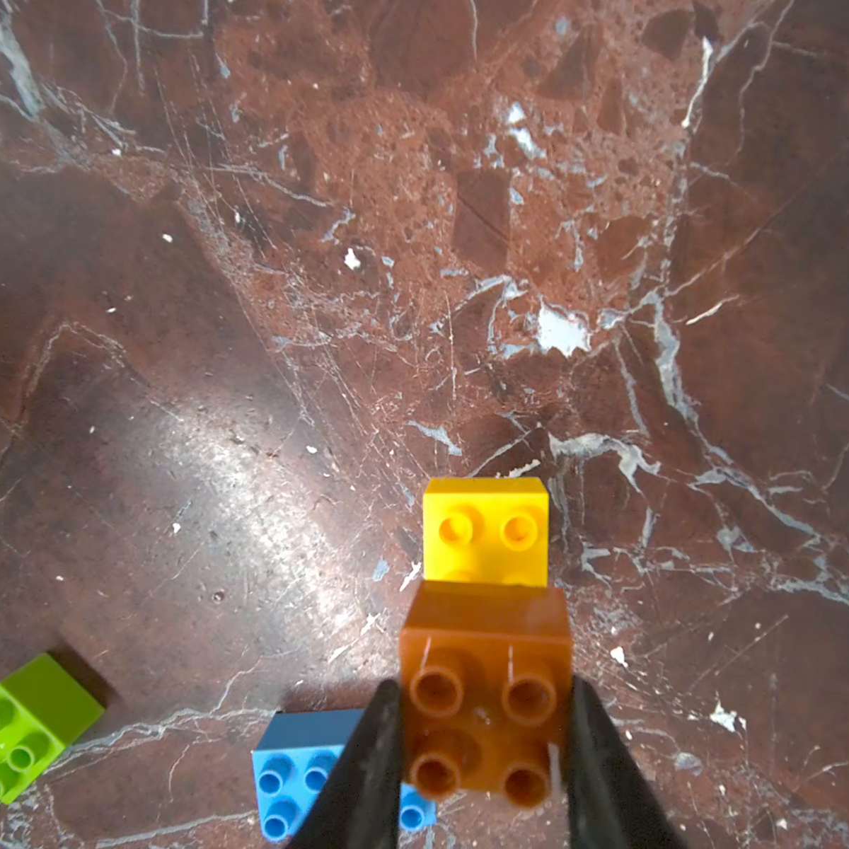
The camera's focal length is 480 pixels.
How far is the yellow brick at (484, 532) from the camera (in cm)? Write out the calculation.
True span ≈ 3.1 cm
Edges: (424, 532), (547, 532)
Span in the image = 547 - 424 = 123 px
Distance = focal length · true span / span in the image = 480 · 3.1 / 123 = 12.1 cm
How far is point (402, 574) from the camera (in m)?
0.182
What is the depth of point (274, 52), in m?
0.161
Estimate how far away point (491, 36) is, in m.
0.161
